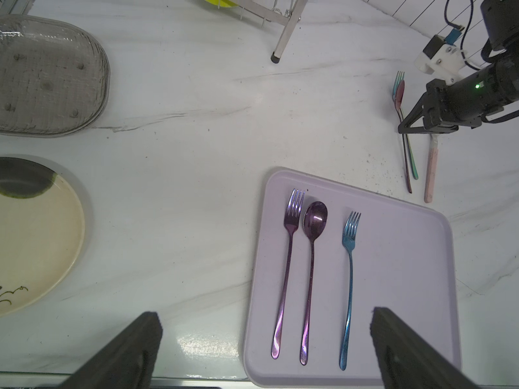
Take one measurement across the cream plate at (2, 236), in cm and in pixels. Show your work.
Actual size ≈ 14.8 cm
Edge pixels: (10, 157), (10, 312)
Size in the image = 312 - 157 = 155 px
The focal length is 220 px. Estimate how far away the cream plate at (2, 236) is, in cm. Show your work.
Depth = focal length · actual size / size in the image = 220 · 14.8 / 155 = 21.0 cm
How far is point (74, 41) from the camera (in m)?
0.28
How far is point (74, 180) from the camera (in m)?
0.26
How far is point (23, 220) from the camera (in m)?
0.23
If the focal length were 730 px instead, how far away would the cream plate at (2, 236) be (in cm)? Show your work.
Depth = focal length · actual size / size in the image = 730 · 14.8 / 155 = 69.7 cm
